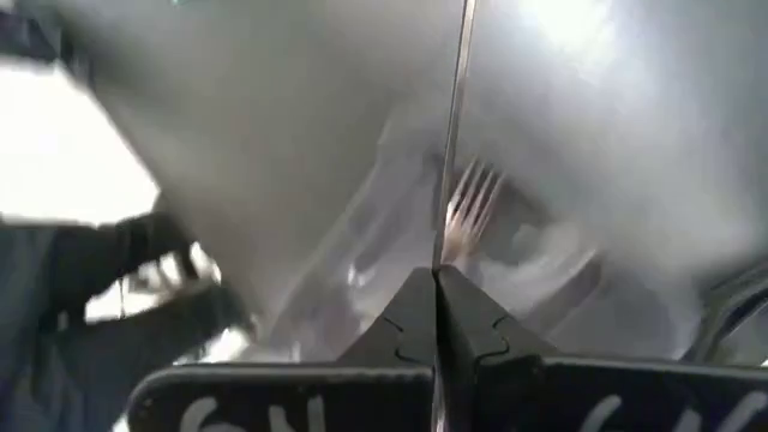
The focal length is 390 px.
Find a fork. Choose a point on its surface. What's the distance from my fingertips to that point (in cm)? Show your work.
Where the fingertips would meet: at (428, 285), depth ≈ 10.9 cm
Fork: at (473, 199), depth ≈ 23.3 cm
Ahead = object depth - fingertip depth = 23.3 - 10.9 = 12.4 cm
Right of the fingertips ≈ 3.9 cm
Down from the fingertips ≈ -3.0 cm
Distance = √(ahead² + right² + down²) = √(12.4² + 3.9² + (-3.0)²) = 13.3 cm
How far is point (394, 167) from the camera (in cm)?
24.6
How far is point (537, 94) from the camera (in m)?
0.213
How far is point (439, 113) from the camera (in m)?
0.232
